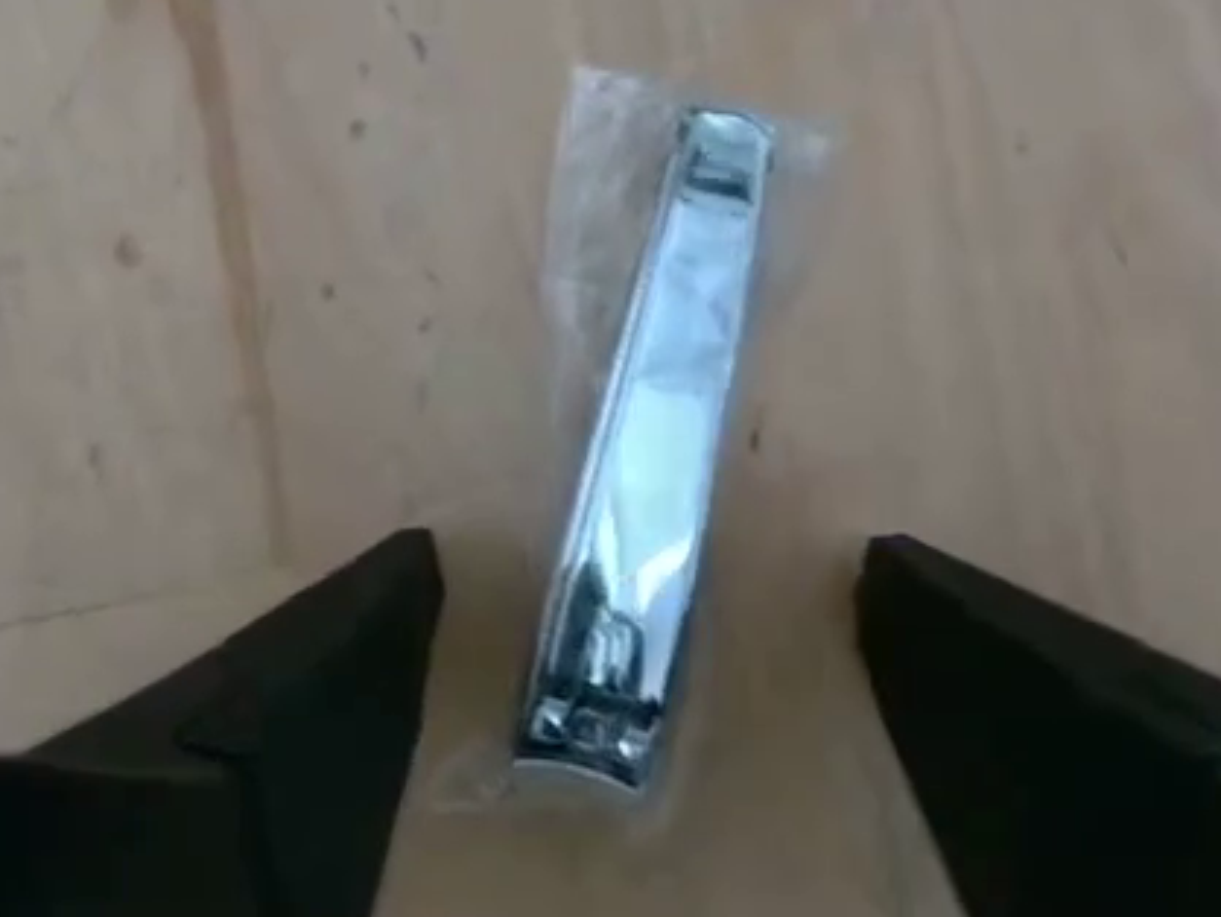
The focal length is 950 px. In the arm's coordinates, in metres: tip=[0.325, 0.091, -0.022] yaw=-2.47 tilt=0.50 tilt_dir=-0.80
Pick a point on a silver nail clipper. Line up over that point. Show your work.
Silver nail clipper: pixel (611, 635)
Spot straight below the gripper: (640, 565)
Error right in the picture ≈ -0.004 m
Error up in the picture ≈ -0.006 m
Picture right, in the arm's axes = (cos(yaw), sin(yaw)) = (cos(-2.47), sin(-2.47)) = (-0.783, -0.622)
Picture up, in the arm's axes = (-sin(yaw), cos(yaw)) = (0.622, -0.783)
Move = error right * picture right + error up * picture up = -0.004 * (-0.783, -0.622) + (-0.006) * (0.622, -0.783) = (-0.001, 0.007) m
Goal = tip + move = (0.325, 0.091) + (-0.001, 0.007) = (0.324, 0.098) m
Distance to move = sqrt((-0.001)^2 + 0.007^2) = 0.007 m
Already lined up (within 0.02 m)? 0.007 < 0.02, so yes
